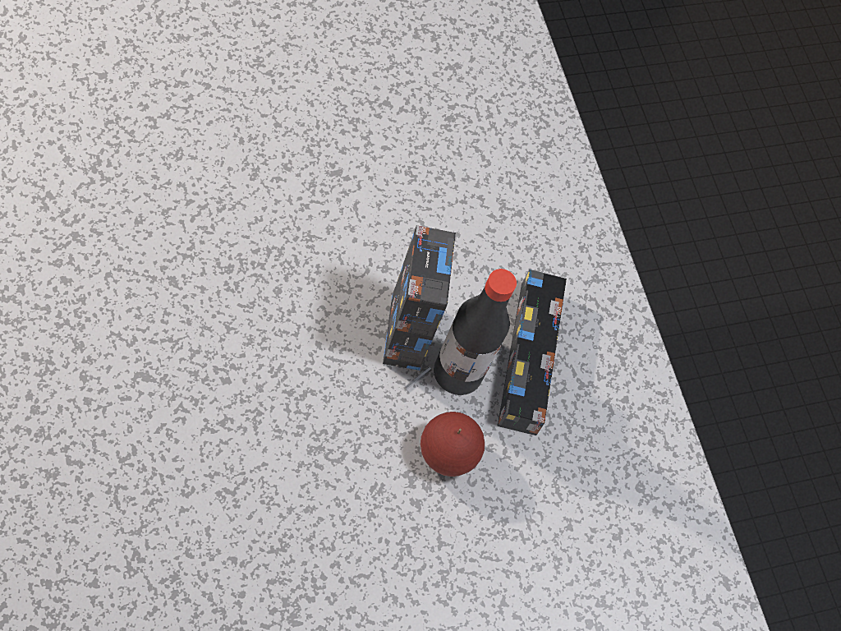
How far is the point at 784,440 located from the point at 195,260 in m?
1.419

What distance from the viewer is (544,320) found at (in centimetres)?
165.3

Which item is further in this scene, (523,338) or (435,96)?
(435,96)

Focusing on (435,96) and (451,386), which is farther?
(435,96)

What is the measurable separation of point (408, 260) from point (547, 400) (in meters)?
0.234

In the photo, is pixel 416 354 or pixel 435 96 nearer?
pixel 416 354

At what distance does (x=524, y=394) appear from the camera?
1605 mm

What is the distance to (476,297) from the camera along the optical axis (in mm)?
1501

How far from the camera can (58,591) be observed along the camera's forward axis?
1454 millimetres

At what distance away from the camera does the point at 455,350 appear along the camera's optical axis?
5.089 feet

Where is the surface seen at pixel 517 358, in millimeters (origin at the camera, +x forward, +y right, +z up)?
(1624, 113, -50)

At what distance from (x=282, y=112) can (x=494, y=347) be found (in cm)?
45.8

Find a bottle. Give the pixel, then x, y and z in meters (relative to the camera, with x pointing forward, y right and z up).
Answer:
[475, 336], at (1.506, 0.060, -0.023)

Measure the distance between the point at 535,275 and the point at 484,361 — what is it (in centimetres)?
17.1

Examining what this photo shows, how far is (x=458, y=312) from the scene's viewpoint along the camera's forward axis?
4.996 ft

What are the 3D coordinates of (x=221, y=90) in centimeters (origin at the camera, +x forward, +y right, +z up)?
(176.6, -25.3, 28.5)

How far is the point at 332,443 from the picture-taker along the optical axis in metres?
1.581

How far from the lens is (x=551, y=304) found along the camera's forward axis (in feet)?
5.462
